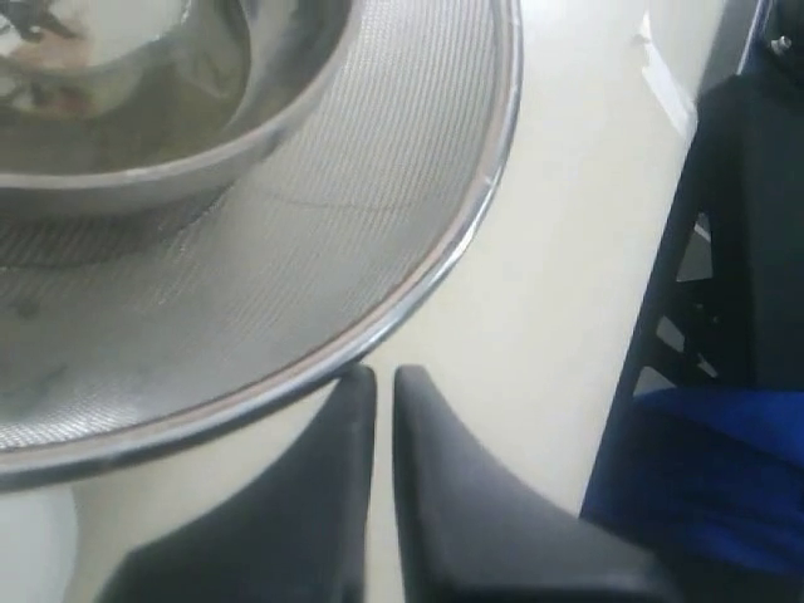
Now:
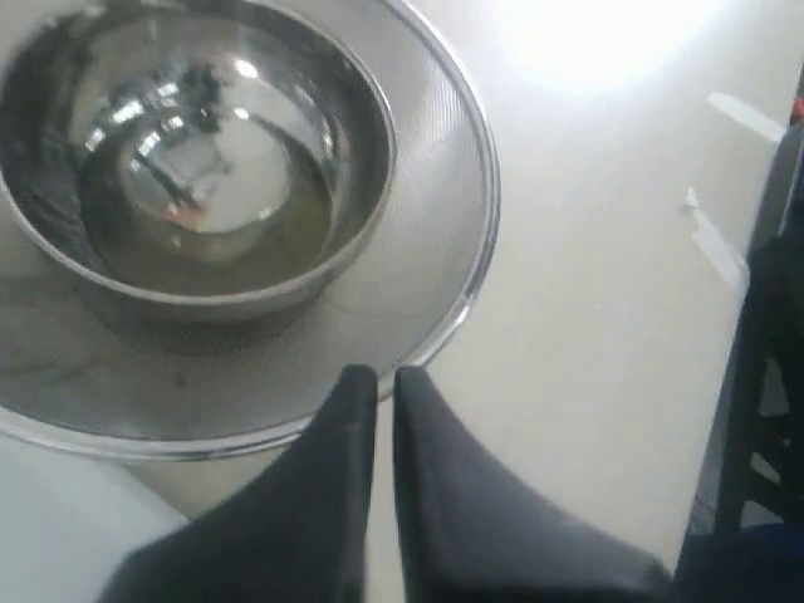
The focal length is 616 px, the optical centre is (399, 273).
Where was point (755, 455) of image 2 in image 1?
[664, 319]
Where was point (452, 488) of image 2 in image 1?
on the gripper
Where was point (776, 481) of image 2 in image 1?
[680, 347]
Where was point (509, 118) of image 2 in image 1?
out of view
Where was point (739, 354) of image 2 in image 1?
[668, 212]
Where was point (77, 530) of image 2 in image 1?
out of view
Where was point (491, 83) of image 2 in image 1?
out of view
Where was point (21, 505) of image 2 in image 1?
out of view
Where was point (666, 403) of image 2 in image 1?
[603, 256]
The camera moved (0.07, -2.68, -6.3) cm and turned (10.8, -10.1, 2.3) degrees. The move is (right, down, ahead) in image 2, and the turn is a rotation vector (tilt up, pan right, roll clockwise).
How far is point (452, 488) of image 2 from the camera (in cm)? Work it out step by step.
Match in image 1: it moves with the camera, so can't triangulate
Depth by eye ~ 7.4 cm
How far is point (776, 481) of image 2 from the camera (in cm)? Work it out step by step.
Match in image 1: (680, 347)
Lens distortion: small
With the camera's turn undone = (680, 347) rotated by (-10.8, 10.1, -2.3) degrees = (847, 469)
Parallax in x = 847 - 776 = 71 px
Pixels from centre = 847 - 399 = 448 px
Depth = (focal length * move right - pixels from centre * move ahead) / parallax = (616 * 0.07 - 448 * (-6.3)) / 71 = (43.12 - (-2822.4)) / 71 = 2865.52 / 71 = 40.4 cm
